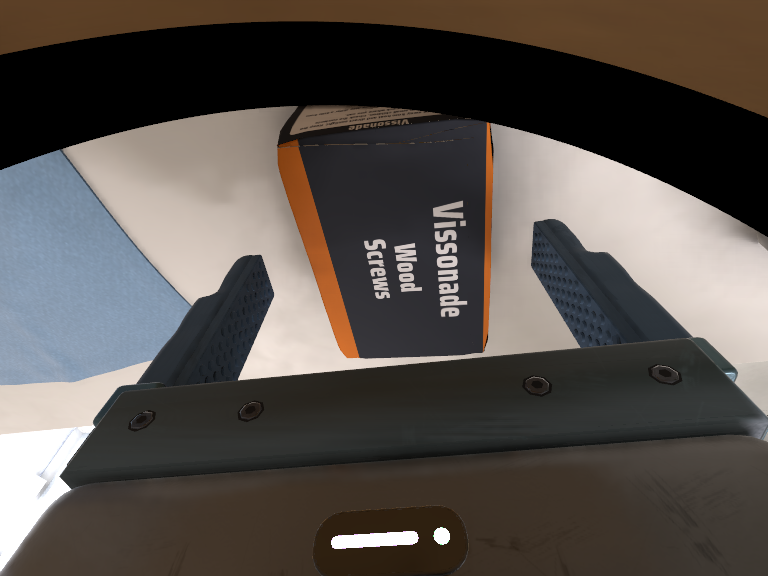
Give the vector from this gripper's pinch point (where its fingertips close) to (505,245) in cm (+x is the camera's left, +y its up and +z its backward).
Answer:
(-5.7, 1.1, -4.6)

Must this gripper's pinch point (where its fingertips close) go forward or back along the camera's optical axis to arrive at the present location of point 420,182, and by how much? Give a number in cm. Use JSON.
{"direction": "back", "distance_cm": 3.0}

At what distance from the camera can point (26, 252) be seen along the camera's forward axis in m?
0.235

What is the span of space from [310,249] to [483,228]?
6.5 cm

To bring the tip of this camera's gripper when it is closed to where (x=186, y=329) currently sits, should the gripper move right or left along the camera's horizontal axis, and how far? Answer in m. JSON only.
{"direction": "left", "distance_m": 0.064}

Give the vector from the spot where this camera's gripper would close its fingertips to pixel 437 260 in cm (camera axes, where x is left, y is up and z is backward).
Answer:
(-1.5, -0.1, 0.9)

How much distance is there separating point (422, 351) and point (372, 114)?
0.347 feet

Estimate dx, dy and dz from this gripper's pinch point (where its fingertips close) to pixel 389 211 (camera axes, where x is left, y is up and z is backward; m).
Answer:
(0.003, 0.015, 0.022)

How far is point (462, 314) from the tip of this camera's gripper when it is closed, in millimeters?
37

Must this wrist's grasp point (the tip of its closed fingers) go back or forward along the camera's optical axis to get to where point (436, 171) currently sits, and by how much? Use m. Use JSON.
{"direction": "back", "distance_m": 0.033}

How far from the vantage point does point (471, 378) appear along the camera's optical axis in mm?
73

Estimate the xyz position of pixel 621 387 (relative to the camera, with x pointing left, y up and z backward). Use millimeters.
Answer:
(-39, -16, -66)

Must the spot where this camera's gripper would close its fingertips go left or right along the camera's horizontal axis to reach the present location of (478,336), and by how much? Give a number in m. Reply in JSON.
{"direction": "right", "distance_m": 0.037}

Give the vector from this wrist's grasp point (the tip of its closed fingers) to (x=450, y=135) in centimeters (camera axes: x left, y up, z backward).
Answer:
(-1.5, 3.5, 4.0)

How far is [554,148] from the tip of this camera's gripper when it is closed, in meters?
0.084

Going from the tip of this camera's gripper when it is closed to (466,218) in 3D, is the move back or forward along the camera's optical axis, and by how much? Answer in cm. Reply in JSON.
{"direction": "back", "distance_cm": 2.2}

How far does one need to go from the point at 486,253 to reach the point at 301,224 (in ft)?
0.226

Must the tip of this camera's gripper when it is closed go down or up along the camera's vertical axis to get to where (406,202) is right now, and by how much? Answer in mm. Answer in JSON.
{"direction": "up", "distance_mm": 18}

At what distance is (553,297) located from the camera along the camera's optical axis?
14.1 centimetres

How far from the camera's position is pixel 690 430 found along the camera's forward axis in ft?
0.194
